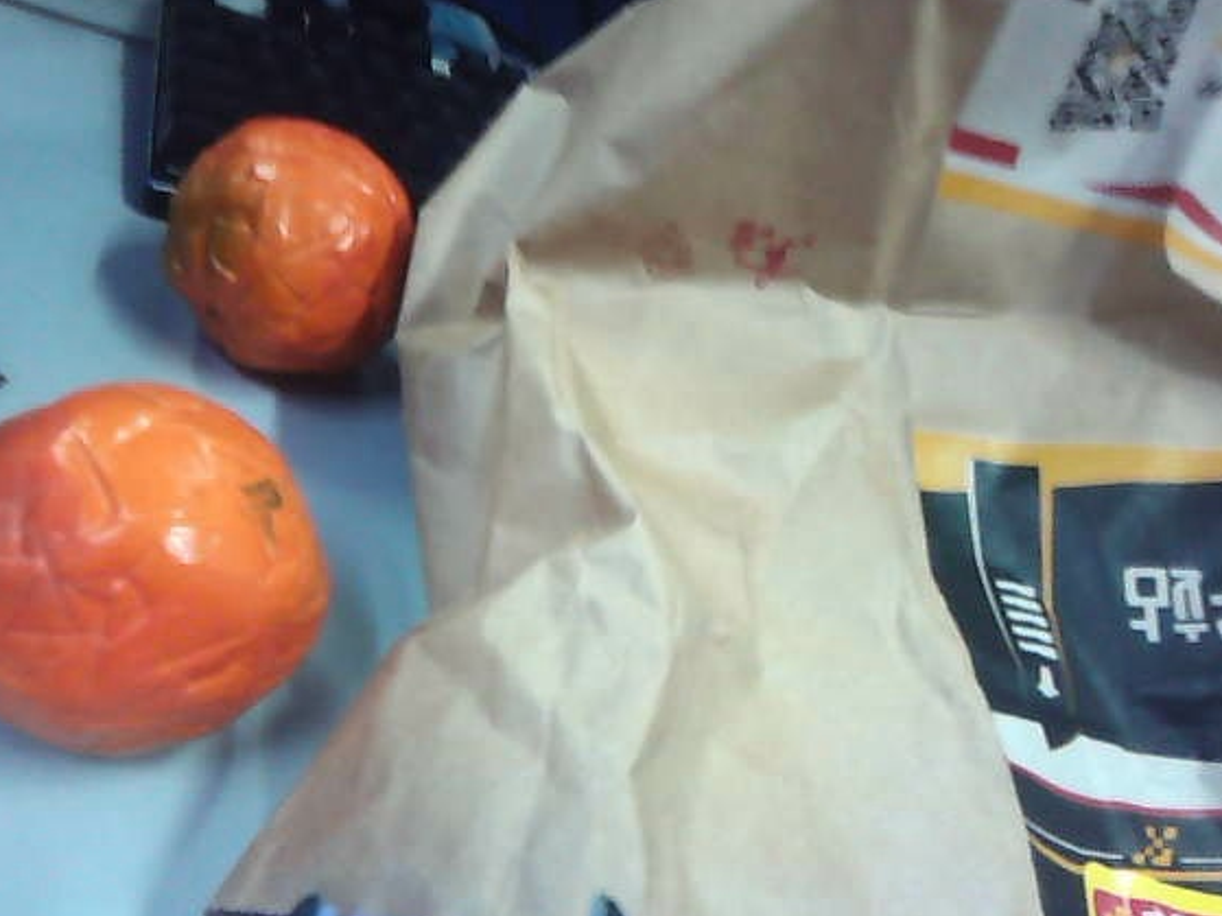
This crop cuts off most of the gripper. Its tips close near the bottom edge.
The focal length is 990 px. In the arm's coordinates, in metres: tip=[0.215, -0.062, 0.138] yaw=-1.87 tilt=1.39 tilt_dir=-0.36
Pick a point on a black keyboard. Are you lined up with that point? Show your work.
Black keyboard: pixel (276, 68)
Spot straight below the gripper: below the image
Gap right in the image ≈ -0.091 m
Gap up in the image ≈ 0.361 m
Image right, in the arm's axes = (cos(yaw), sin(yaw)) = (cos(-1.87), sin(-1.87)) = (-0.295, -0.956)
Image up, in the arm's axes = (-sin(yaw), cos(yaw)) = (0.956, -0.295)
Move = gap right × image right + gap up × image up = -0.091 × (-0.295, -0.956) + 0.361 × (0.956, -0.295) = (0.372, -0.019) m
Target = tip + move = (0.215, -0.062) + (0.372, -0.019) = (0.587, -0.081) m
Length of the move = √(0.372² + (-0.019)²) = 0.372 m
Lined up (within 0.02 m)? 0.372 ≥ 0.02, so no
